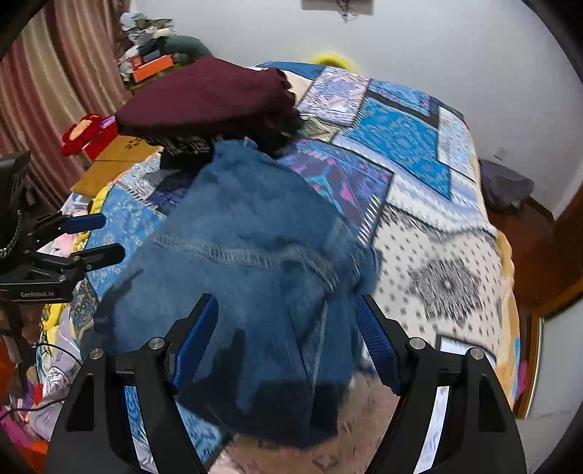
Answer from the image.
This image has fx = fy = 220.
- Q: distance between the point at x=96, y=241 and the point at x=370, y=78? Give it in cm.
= 82.7
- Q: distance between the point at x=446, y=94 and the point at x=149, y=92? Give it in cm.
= 147.1
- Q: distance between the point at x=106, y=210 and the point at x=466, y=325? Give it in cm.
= 60.7
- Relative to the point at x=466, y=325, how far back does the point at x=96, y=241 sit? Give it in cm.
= 16.6
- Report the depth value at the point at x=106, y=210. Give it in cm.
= 35.2
